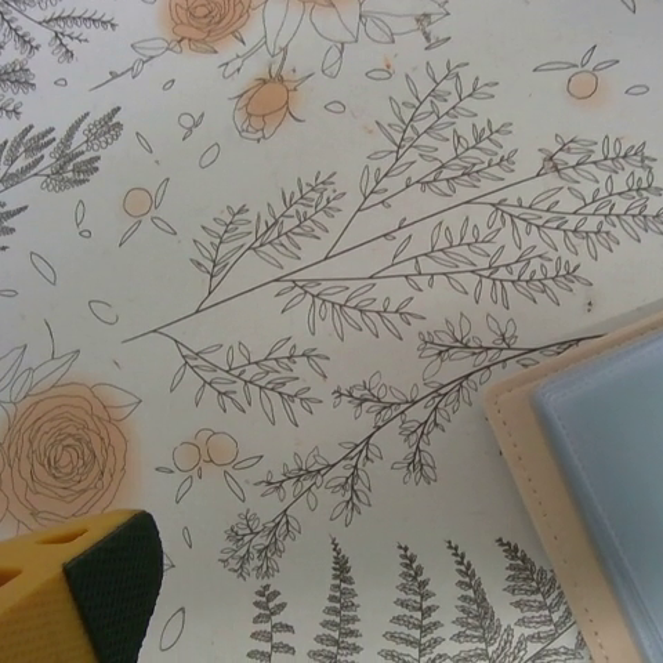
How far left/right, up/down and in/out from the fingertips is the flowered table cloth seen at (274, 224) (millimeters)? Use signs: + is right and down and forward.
-41, -33, +84

